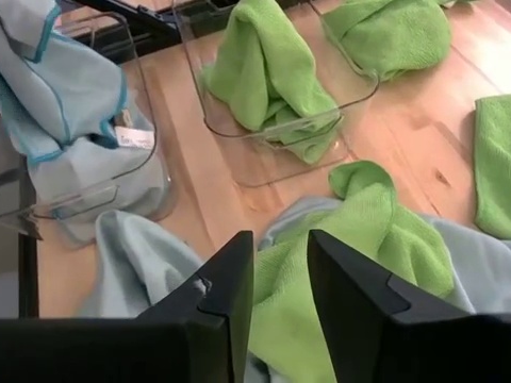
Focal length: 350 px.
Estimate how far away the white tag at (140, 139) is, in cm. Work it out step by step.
Real size: about 4.3 cm
Opposite edges: (116, 135), (155, 142)
Size in pixels = sqrt((155 - 116)^2 + (142 - 135)^2) = 40 px
Distance from the camera = focal length * real size / size in pixels = 350 * 4.3 / 40 = 37.6 cm
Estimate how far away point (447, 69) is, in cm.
45.7
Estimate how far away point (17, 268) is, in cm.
37.9
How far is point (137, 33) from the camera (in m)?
0.528
